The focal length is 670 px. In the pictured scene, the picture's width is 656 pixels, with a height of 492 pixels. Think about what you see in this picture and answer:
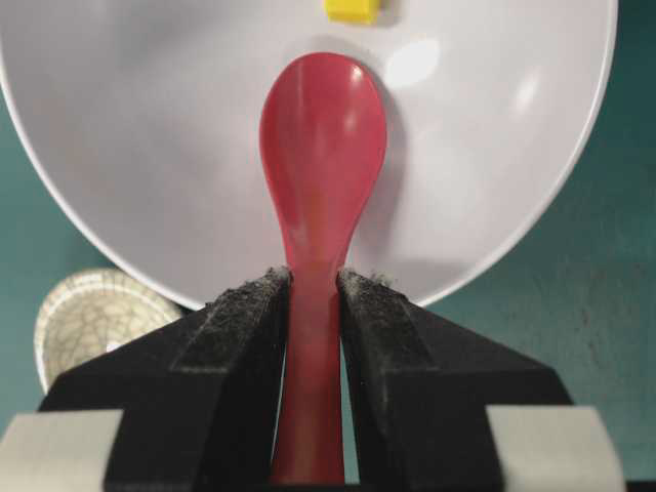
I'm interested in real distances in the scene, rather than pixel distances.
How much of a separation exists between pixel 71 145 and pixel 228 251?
0.175ft

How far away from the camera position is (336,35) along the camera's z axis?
219mm

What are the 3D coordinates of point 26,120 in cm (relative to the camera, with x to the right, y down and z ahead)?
(-8.0, -3.6, 17.8)

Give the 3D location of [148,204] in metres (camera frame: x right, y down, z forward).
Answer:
(-0.053, -0.015, 0.199)

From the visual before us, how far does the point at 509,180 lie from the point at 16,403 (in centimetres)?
22.9

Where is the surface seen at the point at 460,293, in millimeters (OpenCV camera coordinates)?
(50, 14, 245)

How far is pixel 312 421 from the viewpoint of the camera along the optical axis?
5.71 inches

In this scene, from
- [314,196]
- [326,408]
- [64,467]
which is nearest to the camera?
[64,467]

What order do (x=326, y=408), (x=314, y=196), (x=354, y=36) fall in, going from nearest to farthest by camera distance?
(x=326, y=408) → (x=314, y=196) → (x=354, y=36)

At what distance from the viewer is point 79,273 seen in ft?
0.799

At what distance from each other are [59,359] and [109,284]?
0.126 ft

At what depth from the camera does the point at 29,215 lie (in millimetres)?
259

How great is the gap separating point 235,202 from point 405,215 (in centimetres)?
5.4

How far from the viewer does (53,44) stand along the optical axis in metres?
0.183

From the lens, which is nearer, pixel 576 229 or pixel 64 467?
pixel 64 467

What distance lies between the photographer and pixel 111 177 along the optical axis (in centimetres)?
19.6

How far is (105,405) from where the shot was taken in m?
0.081

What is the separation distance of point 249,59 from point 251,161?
0.034 m

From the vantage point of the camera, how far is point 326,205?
17.9cm

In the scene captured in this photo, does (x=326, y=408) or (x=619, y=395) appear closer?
(x=326, y=408)

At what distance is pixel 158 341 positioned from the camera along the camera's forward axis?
0.103m

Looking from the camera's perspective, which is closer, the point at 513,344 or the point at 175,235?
the point at 175,235
